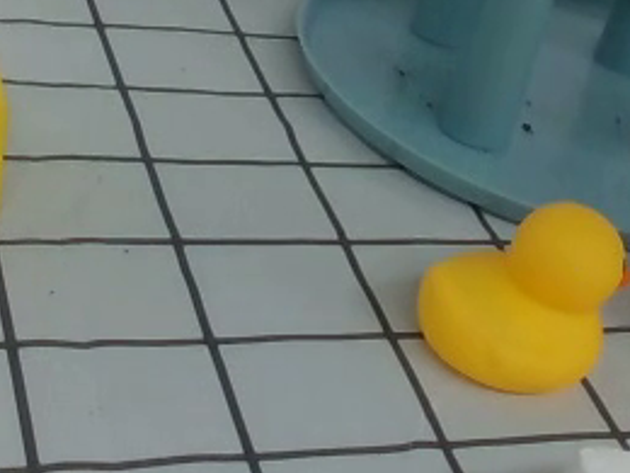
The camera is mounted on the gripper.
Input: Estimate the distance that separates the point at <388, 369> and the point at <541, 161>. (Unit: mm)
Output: 122mm
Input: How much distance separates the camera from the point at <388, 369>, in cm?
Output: 36.6cm
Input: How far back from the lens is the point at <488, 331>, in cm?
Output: 35.9cm
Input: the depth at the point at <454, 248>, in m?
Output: 0.418m
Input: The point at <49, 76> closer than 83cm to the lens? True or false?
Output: True
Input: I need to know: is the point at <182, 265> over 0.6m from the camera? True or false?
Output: False
